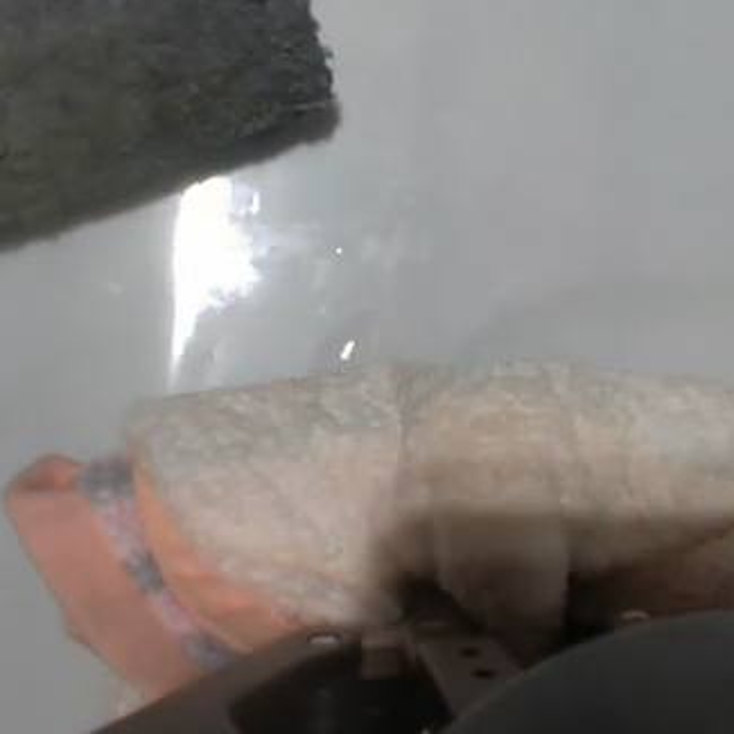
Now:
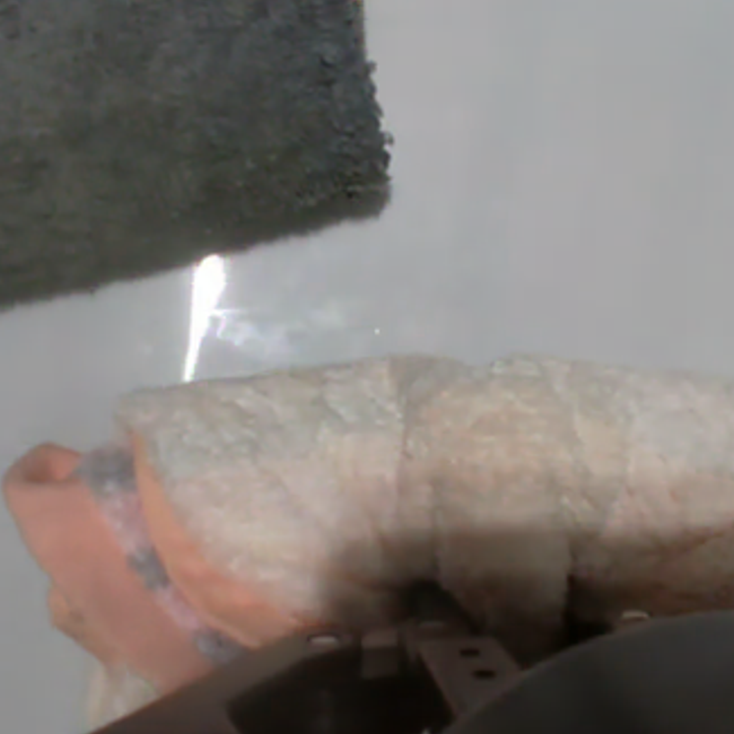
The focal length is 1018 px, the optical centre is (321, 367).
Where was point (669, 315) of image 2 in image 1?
[622, 208]
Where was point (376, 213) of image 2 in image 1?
[325, 130]
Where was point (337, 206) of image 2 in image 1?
[286, 126]
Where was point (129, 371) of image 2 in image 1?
[100, 307]
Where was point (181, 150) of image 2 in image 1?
[126, 80]
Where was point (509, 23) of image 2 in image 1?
out of view
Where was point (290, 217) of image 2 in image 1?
[243, 144]
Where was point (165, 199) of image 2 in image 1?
[115, 131]
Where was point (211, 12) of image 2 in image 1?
out of view
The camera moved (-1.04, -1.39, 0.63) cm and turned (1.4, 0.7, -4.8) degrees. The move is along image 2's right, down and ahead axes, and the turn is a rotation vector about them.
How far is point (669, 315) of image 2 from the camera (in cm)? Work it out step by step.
Match in image 1: (622, 208)
Lens distortion: small
Corrected for the turn = (622, 208) rotated by (-1.4, -0.7, 4.8) degrees = (619, 259)
Parallax in y = 259 - 315 = -56 px
Pixels from centre = 259 - 367 = -108 px
Depth = (focal length · move down - pixels from centre · move ahead) / parallax = (1018 · (-1.39) - (-108) · 0.63) / (-56) = (-1415.02 - (-68.04)) / (-56) = -1346.98 / (-56) = 24.1 cm
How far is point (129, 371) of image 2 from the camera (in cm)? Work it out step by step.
Match in image 1: (100, 307)
Lens distortion: small
Corrected for the turn = (100, 307) rotated by (-1.4, -0.7, 4.8) degrees = (92, 313)
Parallax in y = 313 - 371 = -58 px
Pixels from centre = 313 - 367 = -54 px
Depth = (focal length · move down - pixels from centre · move ahead) / parallax = (1018 · (-1.39) - (-54) · 0.63) / (-58) = (-1415.02 - (-34.02)) / (-58) = -1381 / (-58) = 23.8 cm
